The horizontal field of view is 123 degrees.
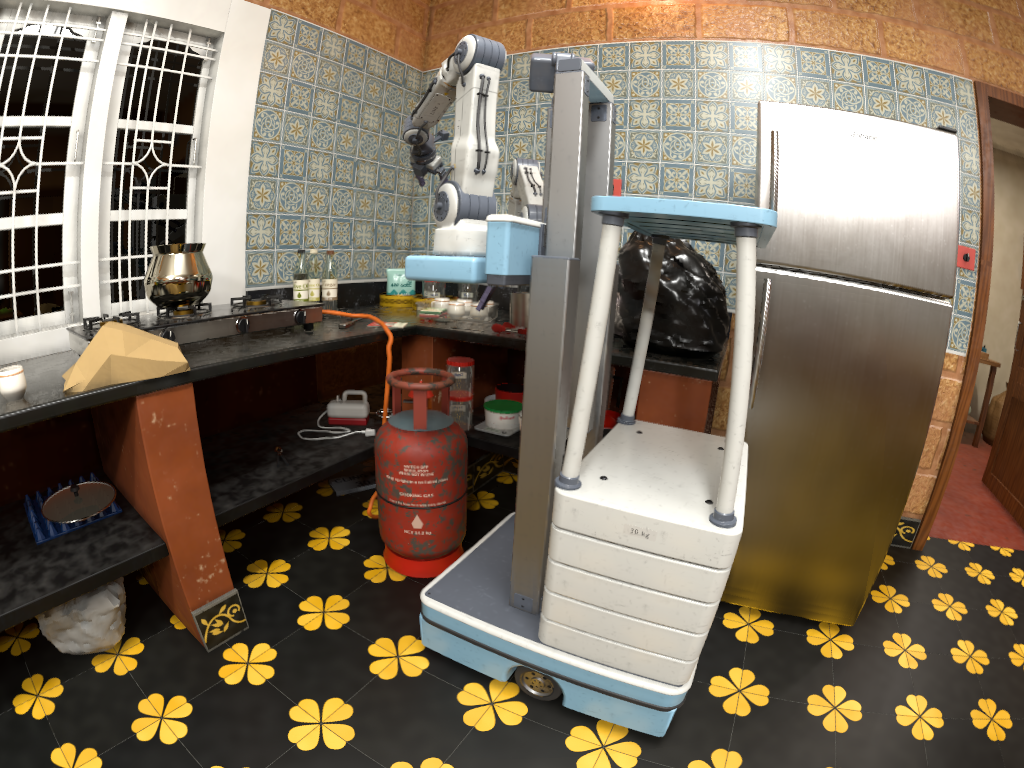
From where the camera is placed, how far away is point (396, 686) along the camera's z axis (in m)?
1.027

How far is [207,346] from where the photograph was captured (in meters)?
1.168

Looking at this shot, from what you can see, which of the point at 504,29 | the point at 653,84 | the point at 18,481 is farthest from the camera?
the point at 504,29

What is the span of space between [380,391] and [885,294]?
2.121 metres

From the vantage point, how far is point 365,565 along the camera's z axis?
4.998 feet

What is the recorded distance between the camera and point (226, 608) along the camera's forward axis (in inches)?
41.67

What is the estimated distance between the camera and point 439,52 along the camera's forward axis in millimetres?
2181

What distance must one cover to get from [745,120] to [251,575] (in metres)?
2.555

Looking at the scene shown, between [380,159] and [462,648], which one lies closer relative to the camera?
[462,648]

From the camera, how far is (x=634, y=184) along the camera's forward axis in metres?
1.895

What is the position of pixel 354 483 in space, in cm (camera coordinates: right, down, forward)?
(-72.0, 45.5, 206.9)

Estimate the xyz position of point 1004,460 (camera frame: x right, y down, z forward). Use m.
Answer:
(3.190, 0.495, 1.874)

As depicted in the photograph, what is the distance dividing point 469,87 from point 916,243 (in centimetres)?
115.3

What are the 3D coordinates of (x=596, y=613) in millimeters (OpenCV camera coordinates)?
(171, 464, 878)

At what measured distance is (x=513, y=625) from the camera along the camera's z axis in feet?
3.345

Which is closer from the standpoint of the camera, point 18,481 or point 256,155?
point 18,481

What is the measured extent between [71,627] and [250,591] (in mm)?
619

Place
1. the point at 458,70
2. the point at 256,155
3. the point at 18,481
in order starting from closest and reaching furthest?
1. the point at 458,70
2. the point at 18,481
3. the point at 256,155

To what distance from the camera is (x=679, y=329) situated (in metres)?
1.308

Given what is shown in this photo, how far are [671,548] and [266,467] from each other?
4.060 ft

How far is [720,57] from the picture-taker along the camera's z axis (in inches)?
61.93

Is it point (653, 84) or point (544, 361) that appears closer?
point (544, 361)

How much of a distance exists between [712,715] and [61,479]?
6.695ft
